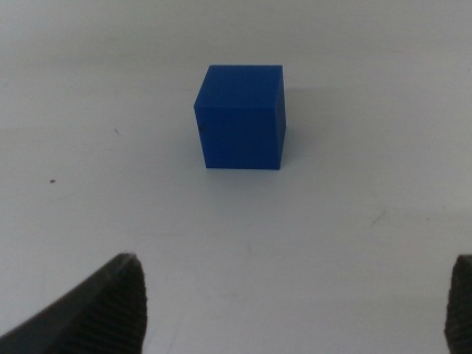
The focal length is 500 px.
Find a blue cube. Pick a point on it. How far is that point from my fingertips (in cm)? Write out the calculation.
Where the fingertips would meet: at (295, 291), depth ≈ 11.9 cm
Blue cube: at (239, 117), depth ≈ 31.1 cm
Ahead = object depth − fingertip depth = 31.1 − 11.9 = 19.2 cm
Right of the fingertips ≈ -2.2 cm
Down from the fingertips ≈ -5.6 cm
Total distance = √(ahead² + right² + down²) = √(19.2² + (-2.2)² + (-5.6)²) = 20.1 cm
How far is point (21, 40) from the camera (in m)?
0.52
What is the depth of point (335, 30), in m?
0.49
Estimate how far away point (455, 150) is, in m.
0.34
